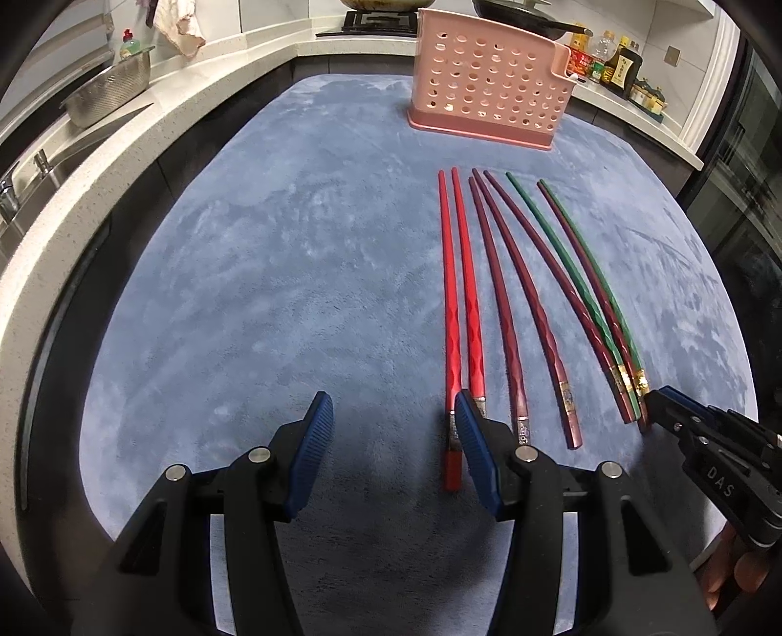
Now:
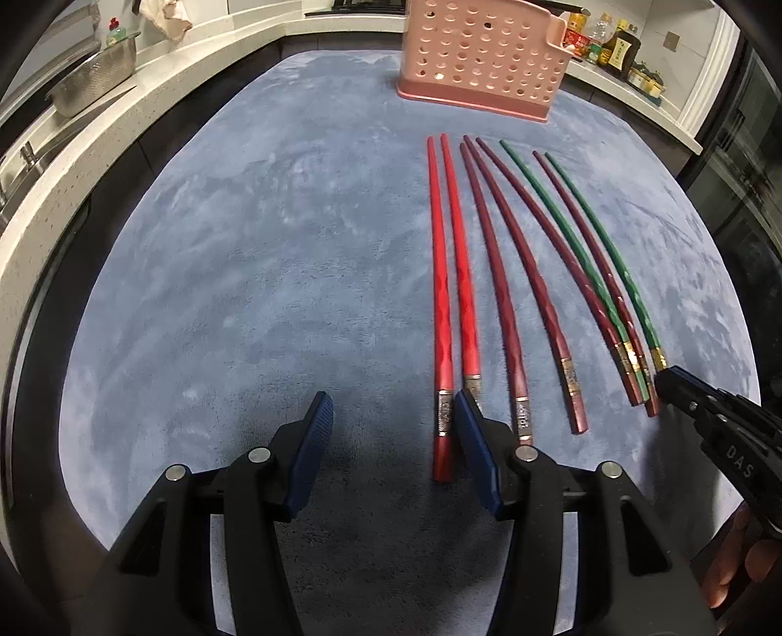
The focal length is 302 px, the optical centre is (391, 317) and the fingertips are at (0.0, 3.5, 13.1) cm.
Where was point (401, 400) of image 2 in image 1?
[416, 419]
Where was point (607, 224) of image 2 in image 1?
[606, 253]
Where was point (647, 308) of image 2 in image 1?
[639, 334]
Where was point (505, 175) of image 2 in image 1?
[510, 209]
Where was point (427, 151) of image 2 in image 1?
[439, 185]
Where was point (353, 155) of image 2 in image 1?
[369, 189]
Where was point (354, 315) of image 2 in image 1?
[374, 343]
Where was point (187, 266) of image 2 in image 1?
[216, 291]
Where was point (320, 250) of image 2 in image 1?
[343, 282]
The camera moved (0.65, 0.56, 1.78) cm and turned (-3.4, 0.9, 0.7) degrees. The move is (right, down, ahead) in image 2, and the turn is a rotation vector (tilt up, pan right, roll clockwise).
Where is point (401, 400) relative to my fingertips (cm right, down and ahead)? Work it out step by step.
Same point in image 1: (416, 419)
Lens distortion: too large to triangulate
Depth ≈ 12.7 cm
Right of the camera = (x − centre x) × depth ÷ focal length = (401 − 391) × 12.7 ÷ 302 = 0.4 cm
Down from the camera = (y − centre y) × depth ÷ focal length = (400 − 317) × 12.7 ÷ 302 = 3.5 cm
Offset = (right, down, depth) − fingertips = (0.4, 3.5, 12.7) − (0.0, 3.5, 13.1) = (0.4, 0.0, -0.4) cm
If I closed now, would that point be between the fingertips? yes
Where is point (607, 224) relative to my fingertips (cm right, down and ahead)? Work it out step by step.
Same point in image 1: (606, 253)
Lens distortion: too large to triangulate
Depth ≈ 19.6 cm
Right of the camera ≈ 18.1 cm
Down from the camera ≈ -7.8 cm
Offset = (right, down, depth) − fingertips = (18.1, -7.8, 19.6) − (0.0, 3.5, 13.1) = (18.1, -11.3, 6.5) cm
If I closed now, would that point be between the fingertips? no
